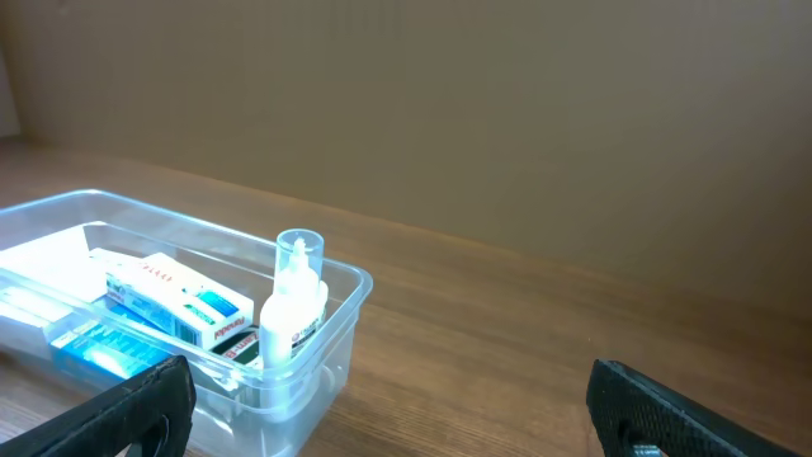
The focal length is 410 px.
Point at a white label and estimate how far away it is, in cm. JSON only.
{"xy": [294, 305], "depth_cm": 27.1}
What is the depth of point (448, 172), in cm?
60.3
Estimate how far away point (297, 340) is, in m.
0.274
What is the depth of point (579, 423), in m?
0.335
